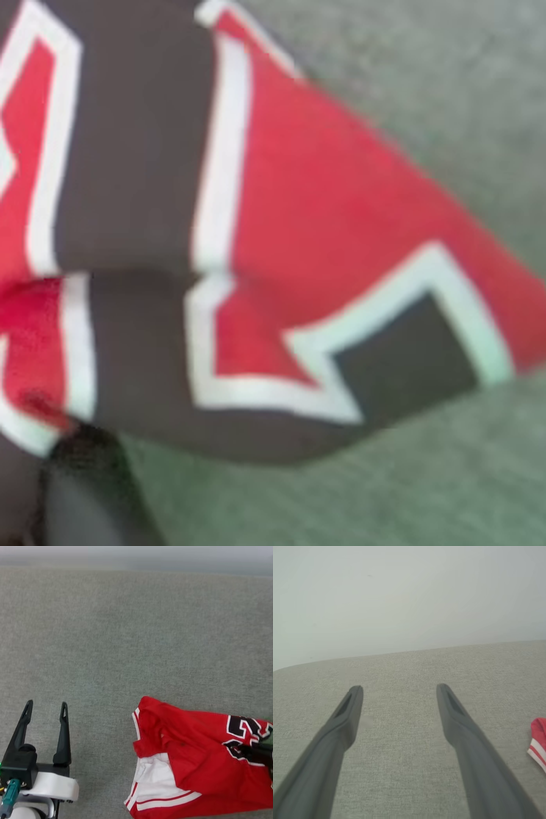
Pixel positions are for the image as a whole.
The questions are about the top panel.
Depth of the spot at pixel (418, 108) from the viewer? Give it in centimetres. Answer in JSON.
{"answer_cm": 10.9}
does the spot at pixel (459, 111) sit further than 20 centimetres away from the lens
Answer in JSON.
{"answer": false}
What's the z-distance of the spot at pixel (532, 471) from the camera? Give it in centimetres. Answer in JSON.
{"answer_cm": 10.8}
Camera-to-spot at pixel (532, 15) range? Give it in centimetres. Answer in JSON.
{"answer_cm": 10.9}
